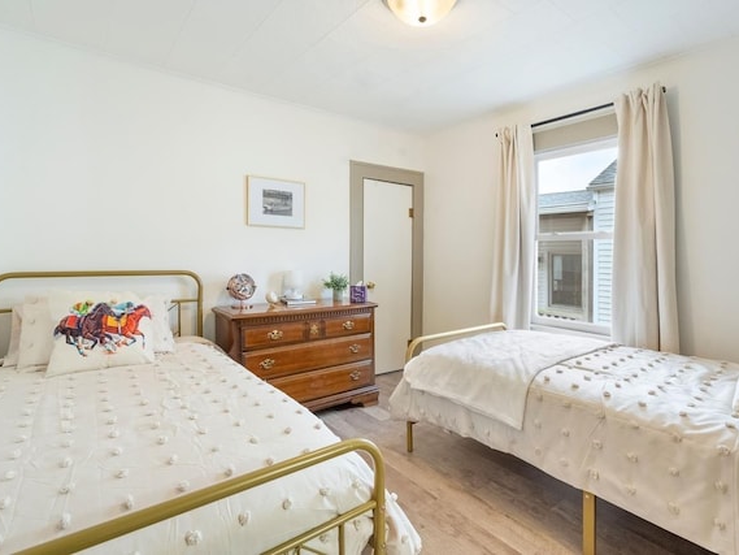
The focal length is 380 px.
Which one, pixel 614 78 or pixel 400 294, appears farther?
pixel 400 294

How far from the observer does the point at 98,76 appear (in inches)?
97.4

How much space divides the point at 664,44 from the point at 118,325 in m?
3.56

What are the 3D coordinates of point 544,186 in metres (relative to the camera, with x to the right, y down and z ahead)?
(1.53, -0.79, 3.25)

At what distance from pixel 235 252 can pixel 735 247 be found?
133 inches

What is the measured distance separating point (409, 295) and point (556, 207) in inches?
66.6

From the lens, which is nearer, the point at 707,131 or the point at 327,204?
the point at 707,131

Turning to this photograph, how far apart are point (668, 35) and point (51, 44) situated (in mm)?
3691

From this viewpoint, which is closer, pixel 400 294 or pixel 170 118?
pixel 170 118

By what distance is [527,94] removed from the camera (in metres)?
3.02

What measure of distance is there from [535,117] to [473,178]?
2.47 feet

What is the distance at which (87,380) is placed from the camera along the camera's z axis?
175 centimetres

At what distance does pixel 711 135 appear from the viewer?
230 centimetres

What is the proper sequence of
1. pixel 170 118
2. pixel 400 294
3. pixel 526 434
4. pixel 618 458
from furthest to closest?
pixel 400 294 → pixel 170 118 → pixel 526 434 → pixel 618 458

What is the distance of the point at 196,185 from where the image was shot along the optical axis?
2852mm

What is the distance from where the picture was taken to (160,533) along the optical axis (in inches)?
32.9

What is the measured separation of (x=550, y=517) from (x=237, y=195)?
2913 mm

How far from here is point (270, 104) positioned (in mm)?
3171

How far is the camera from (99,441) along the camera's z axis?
3.91ft

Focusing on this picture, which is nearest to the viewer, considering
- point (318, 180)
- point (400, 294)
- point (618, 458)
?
point (618, 458)

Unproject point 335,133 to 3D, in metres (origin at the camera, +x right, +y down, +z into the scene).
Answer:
(-0.31, -1.34, 3.53)

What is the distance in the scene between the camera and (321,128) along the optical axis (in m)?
3.45

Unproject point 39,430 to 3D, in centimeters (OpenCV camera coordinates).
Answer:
(-108, 50, 126)
